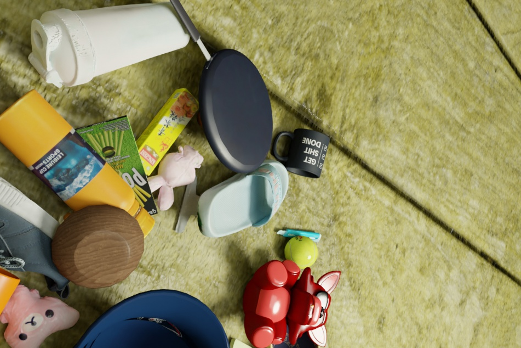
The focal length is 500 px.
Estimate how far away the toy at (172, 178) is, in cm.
79.4
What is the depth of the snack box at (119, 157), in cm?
72.6
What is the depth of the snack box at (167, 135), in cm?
78.4
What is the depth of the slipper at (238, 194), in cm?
86.3
